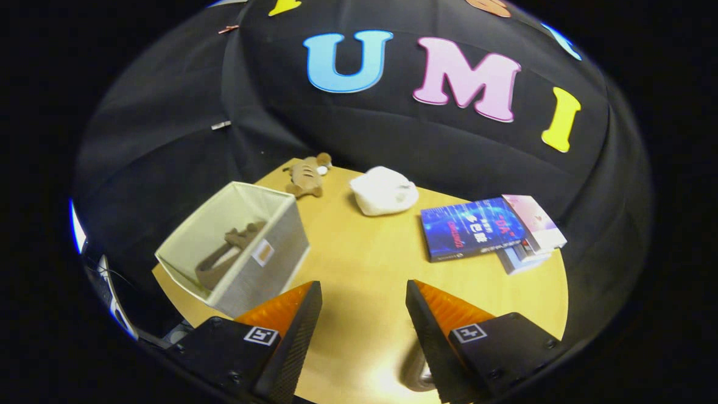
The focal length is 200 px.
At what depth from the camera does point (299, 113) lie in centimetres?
76.4

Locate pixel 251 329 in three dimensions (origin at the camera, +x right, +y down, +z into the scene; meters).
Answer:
(-0.052, 0.069, 0.066)

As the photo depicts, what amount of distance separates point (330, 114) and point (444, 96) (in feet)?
1.43

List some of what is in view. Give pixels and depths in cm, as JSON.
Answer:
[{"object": "table", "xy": [367, 271], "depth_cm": 42.1}]

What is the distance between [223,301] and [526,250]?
641 mm

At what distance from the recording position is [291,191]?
0.61 metres

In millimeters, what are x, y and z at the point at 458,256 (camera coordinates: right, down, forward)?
(237, 149, 418)

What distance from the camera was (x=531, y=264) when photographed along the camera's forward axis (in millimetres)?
359

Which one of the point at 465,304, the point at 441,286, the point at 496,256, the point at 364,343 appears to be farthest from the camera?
the point at 496,256

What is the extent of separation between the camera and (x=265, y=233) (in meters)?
0.29

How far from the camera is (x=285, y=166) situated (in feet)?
2.80

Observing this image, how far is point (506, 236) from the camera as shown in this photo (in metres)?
0.39

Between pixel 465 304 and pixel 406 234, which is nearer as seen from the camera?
pixel 465 304

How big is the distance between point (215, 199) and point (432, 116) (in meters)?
0.70

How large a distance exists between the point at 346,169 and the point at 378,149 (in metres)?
0.16

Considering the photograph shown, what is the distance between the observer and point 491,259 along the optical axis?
427mm

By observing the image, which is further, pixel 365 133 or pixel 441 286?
pixel 365 133

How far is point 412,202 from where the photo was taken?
0.55m
